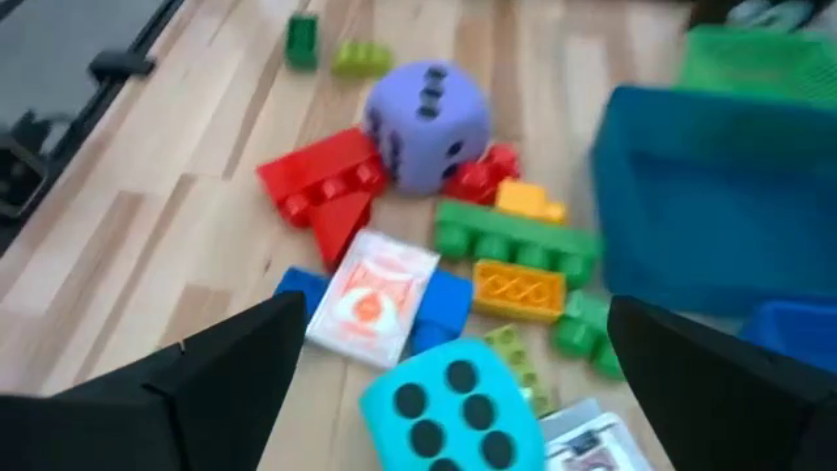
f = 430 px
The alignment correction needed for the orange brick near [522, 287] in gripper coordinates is 2.5 in right and 3.4 in down.
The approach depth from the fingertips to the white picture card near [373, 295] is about 6.9 in.
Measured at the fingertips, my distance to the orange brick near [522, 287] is 8.4 in.
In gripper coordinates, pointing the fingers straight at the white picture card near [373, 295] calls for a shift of 1.7 in left and 3.5 in down.
